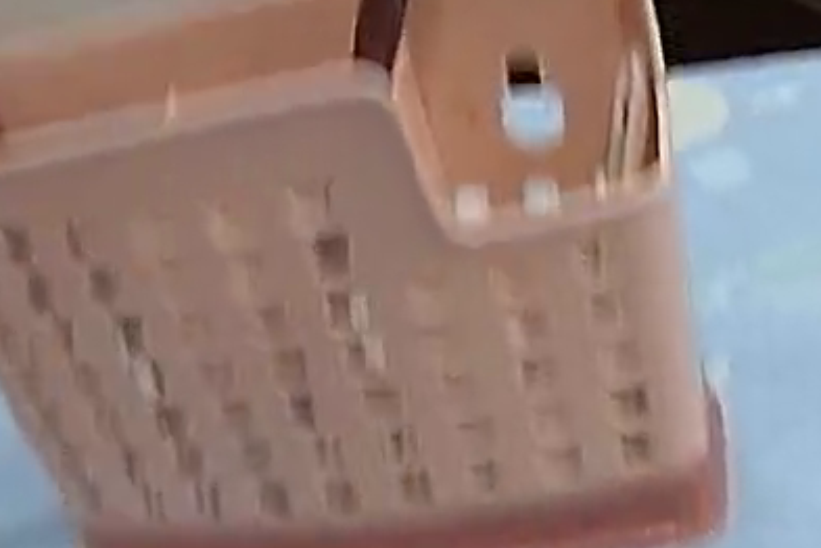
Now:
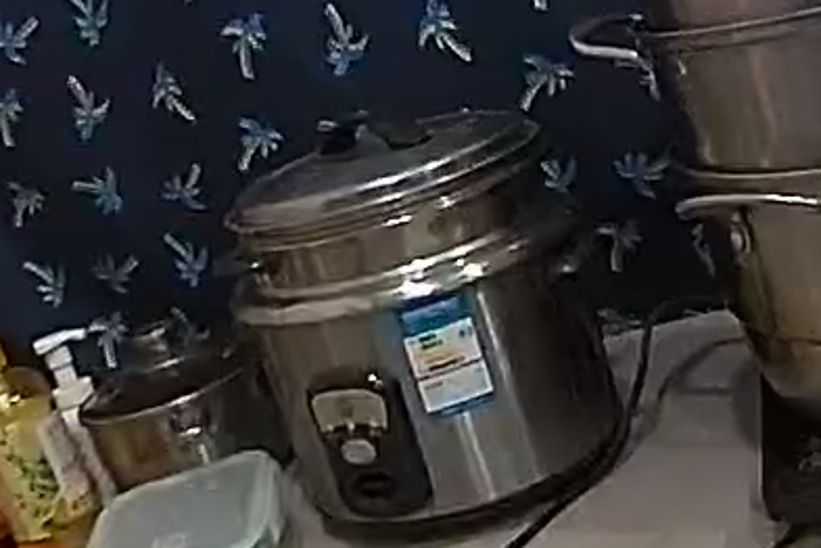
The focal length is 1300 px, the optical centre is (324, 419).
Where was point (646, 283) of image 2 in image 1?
out of view
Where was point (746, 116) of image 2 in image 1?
out of view
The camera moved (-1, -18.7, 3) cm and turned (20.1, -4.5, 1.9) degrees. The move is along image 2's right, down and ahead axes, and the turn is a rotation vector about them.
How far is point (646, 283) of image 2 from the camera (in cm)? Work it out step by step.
In image 1: out of view, so can't triangulate
Estimated depth: about 110.2 cm
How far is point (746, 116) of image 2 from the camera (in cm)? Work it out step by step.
In image 1: out of view, so can't triangulate
Estimated depth: about 66.9 cm
